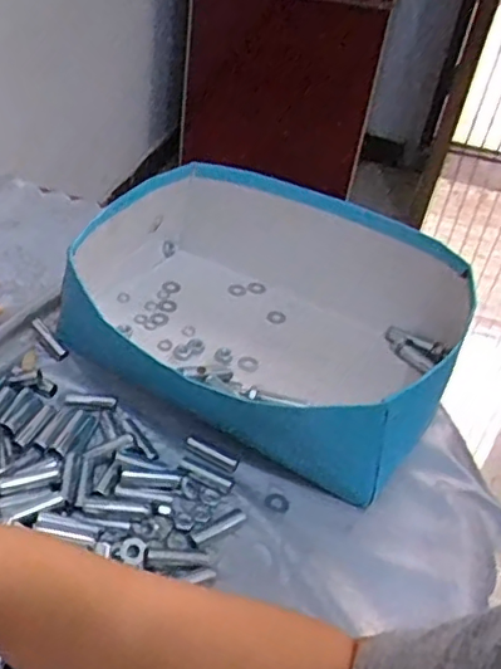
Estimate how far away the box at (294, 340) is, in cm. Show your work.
Endpoints: (92, 219), (436, 412)
Actual size ≈ 31.8 cm
Apparent size = √((436 − 92)² + (412 − 219)²) = 394 px
Focal length ≈ 710 px
Distance from the camera = focal length × actual size ÷ apparent size = 710 × 31.8 ÷ 394 = 57.3 cm
